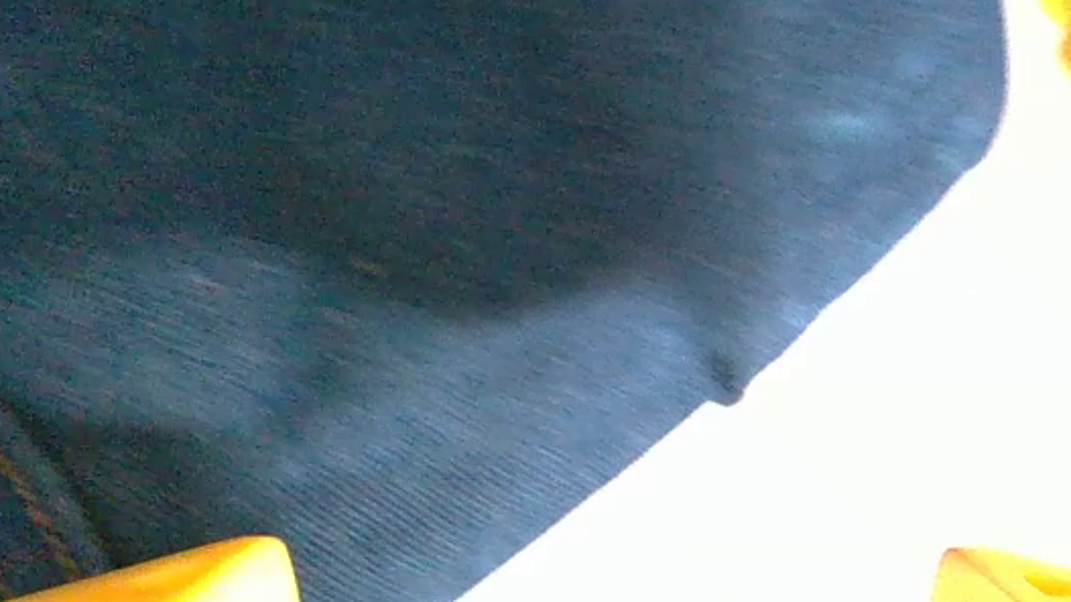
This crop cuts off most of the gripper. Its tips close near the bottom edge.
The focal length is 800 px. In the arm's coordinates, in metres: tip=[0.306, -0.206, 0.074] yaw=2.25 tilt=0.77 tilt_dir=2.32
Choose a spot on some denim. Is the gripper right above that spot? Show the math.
Denim: pixel (427, 141)
Going straight down, the gripper lands at: (361, 389)
Offset right in the image ~ 0.010 m
Offset up in the image ~ 0.042 m
Image right, in the arm's axes = (cos(yaw), sin(yaw)) = (cos(2.25), sin(2.25)) = (-0.628, 0.778)
Image up, in the arm's axes = (-sin(yaw), cos(yaw)) = (-0.778, -0.628)
Move = offset right * image right + offset up * image up = 0.010 * (-0.628, 0.778) + 0.042 * (-0.778, -0.628) = (-0.039, -0.019) m
Goal = tip + move = (0.306, -0.206) + (-0.039, -0.019) = (0.267, -0.225) m
Length of the move = sqrt((-0.039)**2 + (-0.019)**2) = 0.043 m
Lined up (within 0.02 m)? 0.043 >= 0.02, so no
